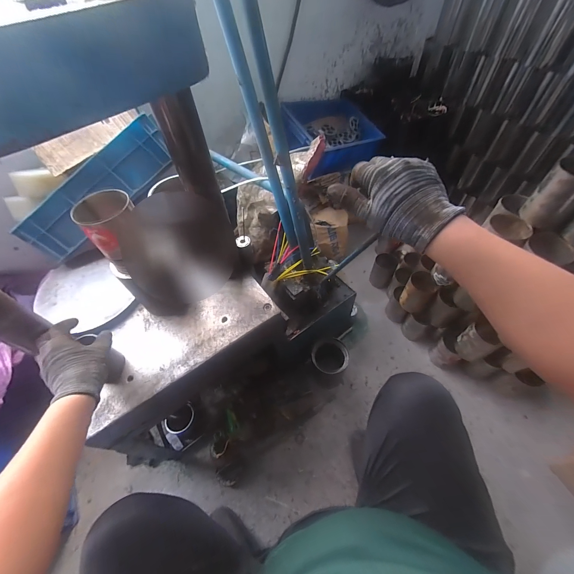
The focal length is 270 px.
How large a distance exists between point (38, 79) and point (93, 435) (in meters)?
0.540

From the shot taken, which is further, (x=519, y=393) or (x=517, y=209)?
(x=519, y=393)

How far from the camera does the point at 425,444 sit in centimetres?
47.7

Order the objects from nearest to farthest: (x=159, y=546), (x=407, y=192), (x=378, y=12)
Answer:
(x=407, y=192) < (x=159, y=546) < (x=378, y=12)

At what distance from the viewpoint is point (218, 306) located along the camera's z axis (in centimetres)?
65.1

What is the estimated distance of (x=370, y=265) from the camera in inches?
48.90

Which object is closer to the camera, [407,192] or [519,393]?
[407,192]

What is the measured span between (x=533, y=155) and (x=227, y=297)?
1.292m

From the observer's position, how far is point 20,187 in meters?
0.715

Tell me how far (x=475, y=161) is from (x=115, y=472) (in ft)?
6.052

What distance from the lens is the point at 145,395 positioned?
1.775 ft

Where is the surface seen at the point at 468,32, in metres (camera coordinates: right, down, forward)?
(0.699, -0.980, 1.042)

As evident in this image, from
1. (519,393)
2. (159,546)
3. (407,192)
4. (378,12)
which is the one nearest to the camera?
(407,192)

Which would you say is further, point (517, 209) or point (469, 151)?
point (469, 151)

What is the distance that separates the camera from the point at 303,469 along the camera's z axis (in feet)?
2.660

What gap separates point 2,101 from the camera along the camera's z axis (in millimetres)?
252

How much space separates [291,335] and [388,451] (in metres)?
0.386

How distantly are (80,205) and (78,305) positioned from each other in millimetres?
299

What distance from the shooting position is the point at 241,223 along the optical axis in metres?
0.842

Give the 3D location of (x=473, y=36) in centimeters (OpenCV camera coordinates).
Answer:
(71.2, -95.6, 103.4)

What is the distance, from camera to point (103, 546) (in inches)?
15.43

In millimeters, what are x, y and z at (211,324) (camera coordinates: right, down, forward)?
(-175, 86, 625)

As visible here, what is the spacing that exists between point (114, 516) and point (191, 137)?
602 mm
